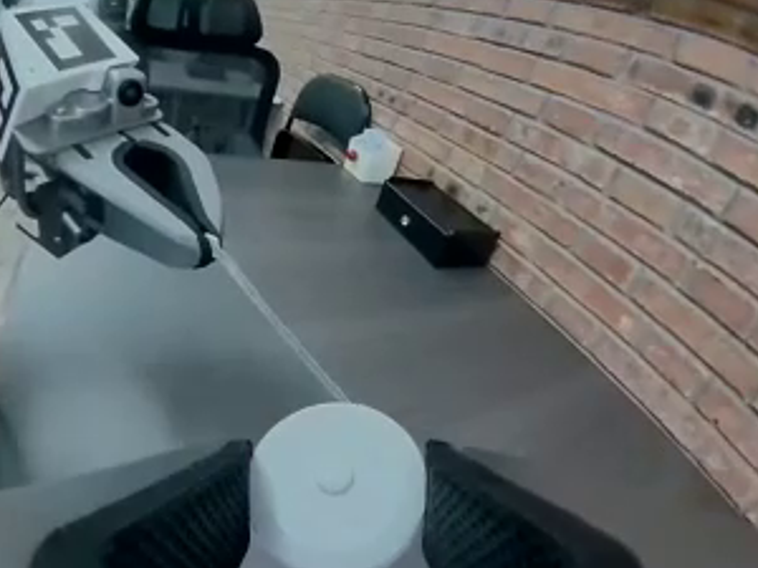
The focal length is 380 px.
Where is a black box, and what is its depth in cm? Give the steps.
Position in the image: (418, 205)
Endpoints: (385, 186), (483, 262)
Apparent size = sqrt((483 - 385)^2 + (262 - 186)^2) = 124 px
Physical size ≈ 26.0 cm
Depth = focal length * physical size / apparent size = 380 * 26.0 / 124 = 79.7 cm
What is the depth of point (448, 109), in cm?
85.4
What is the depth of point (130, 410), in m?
0.324
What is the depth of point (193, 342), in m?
0.417
